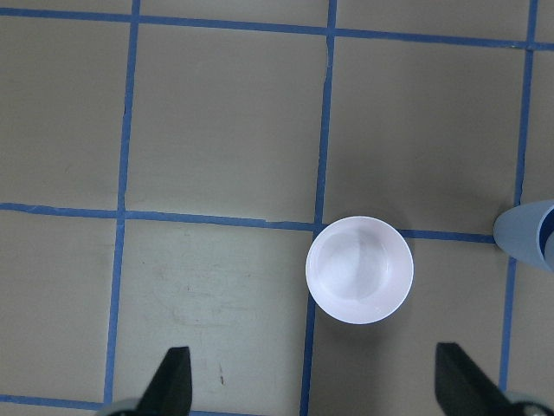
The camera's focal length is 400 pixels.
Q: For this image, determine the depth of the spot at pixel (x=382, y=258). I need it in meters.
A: 0.482 meters
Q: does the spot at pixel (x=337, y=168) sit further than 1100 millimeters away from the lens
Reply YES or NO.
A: NO
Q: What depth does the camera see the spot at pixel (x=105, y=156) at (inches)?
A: 19.2 inches
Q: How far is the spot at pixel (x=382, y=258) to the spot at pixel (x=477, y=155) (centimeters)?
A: 17.0 centimeters
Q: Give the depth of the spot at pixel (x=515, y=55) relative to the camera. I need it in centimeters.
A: 48.3 centimeters
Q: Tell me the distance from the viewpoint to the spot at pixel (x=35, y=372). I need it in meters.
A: 0.489 meters
